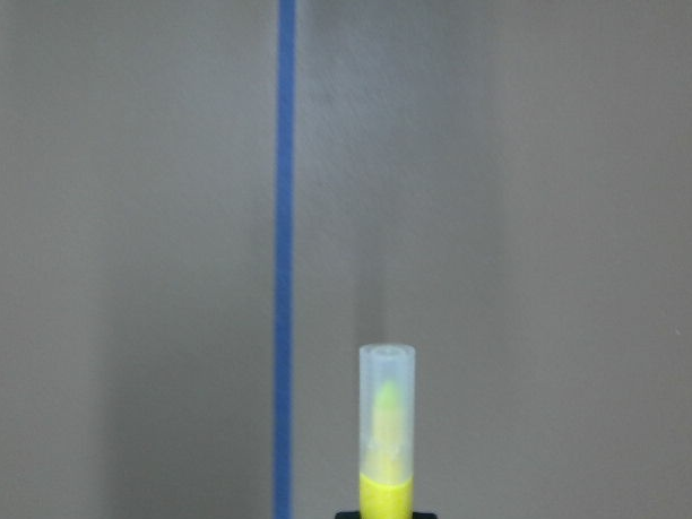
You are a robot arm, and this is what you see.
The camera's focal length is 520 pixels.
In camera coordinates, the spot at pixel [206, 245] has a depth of 11.3 inches.
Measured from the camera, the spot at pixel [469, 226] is 11.4 inches away.
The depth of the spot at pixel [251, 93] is 11.6 inches.
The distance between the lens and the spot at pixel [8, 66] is 11.6 inches.
